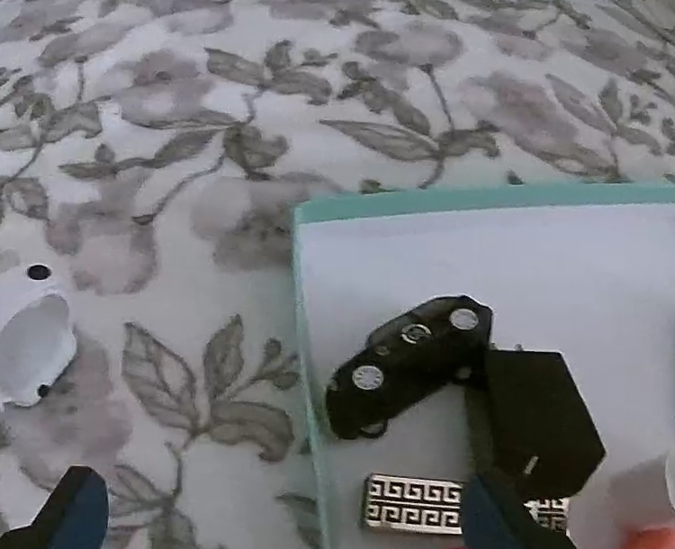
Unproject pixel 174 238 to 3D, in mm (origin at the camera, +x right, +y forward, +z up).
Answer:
(-75, 249, 18)

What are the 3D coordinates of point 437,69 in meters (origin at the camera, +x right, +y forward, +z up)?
(0.063, 0.321, 0.126)

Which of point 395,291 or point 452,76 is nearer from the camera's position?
point 395,291

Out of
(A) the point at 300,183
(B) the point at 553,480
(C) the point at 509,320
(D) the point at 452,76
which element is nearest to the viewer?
(B) the point at 553,480

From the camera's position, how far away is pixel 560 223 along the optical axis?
0.260m

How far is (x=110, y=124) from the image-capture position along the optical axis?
0.926ft

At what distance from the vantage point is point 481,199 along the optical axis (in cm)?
24.3

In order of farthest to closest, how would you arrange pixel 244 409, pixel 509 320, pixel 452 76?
pixel 452 76 > pixel 509 320 > pixel 244 409

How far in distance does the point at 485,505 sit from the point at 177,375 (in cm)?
15.4

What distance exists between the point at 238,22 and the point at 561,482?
31.9cm

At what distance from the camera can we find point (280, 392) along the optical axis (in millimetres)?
217

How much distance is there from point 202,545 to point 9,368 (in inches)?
4.34

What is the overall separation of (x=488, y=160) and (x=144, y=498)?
0.233 meters

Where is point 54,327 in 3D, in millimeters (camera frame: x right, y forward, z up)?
(-120, 213, -21)

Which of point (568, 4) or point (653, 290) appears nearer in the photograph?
point (653, 290)

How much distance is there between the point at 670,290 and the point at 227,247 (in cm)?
22.7

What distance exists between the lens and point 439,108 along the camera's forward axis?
30.4cm

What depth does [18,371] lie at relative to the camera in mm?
202

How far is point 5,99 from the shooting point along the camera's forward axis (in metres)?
0.292

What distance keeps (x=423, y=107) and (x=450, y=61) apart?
5.1cm

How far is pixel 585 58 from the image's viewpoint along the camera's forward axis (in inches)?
13.71

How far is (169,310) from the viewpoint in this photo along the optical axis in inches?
9.08
